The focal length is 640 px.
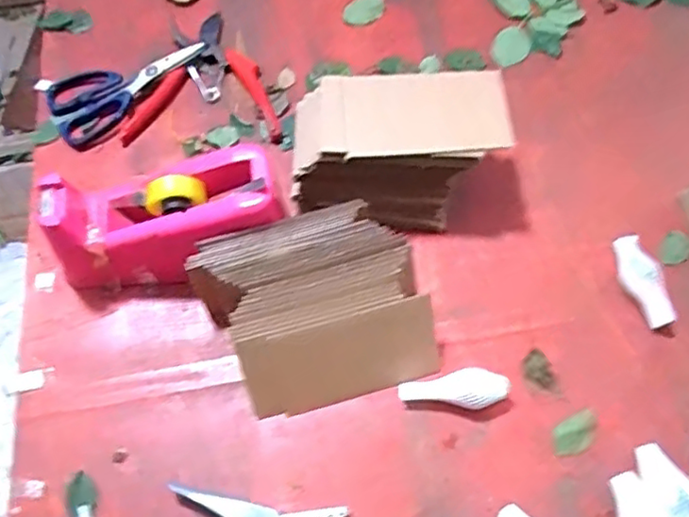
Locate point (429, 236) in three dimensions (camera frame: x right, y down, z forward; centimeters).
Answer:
(8.1, -2.1, 61.0)

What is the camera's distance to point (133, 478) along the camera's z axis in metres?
0.523

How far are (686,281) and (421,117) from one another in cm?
28.8

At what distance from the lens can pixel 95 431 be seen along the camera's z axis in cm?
53.3

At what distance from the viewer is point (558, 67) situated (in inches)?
27.60

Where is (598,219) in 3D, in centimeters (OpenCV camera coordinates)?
(24.9, -3.8, 62.8)

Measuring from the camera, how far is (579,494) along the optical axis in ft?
1.690

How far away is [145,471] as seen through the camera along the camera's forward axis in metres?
0.526

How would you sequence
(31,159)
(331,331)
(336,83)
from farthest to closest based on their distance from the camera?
1. (31,159)
2. (336,83)
3. (331,331)

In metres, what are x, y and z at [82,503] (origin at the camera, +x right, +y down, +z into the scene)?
(-0.208, 0.194, 0.508)

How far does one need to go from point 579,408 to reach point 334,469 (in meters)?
0.213

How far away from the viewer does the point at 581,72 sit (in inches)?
27.56

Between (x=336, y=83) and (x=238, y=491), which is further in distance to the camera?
(x=336, y=83)

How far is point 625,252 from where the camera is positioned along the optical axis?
576 millimetres

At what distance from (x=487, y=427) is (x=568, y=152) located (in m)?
0.303

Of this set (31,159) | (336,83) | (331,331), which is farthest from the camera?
(31,159)

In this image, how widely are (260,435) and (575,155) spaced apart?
42.1 centimetres

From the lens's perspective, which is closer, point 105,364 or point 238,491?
point 238,491

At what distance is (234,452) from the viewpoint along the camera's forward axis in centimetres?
53.2

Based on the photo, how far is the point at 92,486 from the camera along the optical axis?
0.516 m

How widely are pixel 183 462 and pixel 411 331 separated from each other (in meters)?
0.217

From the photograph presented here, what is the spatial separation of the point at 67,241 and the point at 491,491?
1.408 ft

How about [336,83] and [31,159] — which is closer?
[336,83]
